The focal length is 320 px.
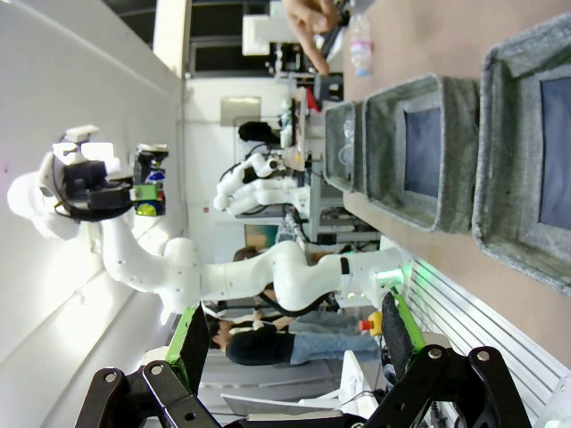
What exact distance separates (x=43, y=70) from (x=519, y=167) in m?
2.563

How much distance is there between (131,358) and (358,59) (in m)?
3.362

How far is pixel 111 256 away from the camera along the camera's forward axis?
708 mm

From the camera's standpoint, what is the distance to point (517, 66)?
254 millimetres

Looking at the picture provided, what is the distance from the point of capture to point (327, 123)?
964 millimetres

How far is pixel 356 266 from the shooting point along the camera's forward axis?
95.2 centimetres

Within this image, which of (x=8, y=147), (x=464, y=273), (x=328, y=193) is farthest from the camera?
(x=328, y=193)

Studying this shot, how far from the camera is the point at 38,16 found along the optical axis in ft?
4.702

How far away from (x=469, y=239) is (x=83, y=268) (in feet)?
8.725

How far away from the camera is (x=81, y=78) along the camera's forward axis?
7.247 ft

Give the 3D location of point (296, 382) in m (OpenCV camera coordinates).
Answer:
(0.143, 1.795, 3.350)

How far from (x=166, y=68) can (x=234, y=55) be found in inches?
51.65

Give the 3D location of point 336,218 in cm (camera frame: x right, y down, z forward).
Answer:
(43.1, -3.3, 263.9)

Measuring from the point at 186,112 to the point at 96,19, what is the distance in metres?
3.262

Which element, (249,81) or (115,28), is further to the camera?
(249,81)

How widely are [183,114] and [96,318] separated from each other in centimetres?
419.8

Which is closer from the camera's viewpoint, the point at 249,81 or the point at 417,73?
the point at 417,73

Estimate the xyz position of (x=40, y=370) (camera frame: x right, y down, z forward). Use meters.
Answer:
(-1.539, 0.940, 1.496)

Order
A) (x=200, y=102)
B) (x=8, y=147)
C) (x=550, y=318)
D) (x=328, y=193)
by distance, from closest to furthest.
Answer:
(x=550, y=318) → (x=8, y=147) → (x=328, y=193) → (x=200, y=102)

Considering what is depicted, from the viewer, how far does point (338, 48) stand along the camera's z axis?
1.552 metres

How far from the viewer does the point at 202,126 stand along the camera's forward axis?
5.616 metres

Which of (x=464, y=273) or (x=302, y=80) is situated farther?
(x=302, y=80)

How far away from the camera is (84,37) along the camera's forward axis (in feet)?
6.974
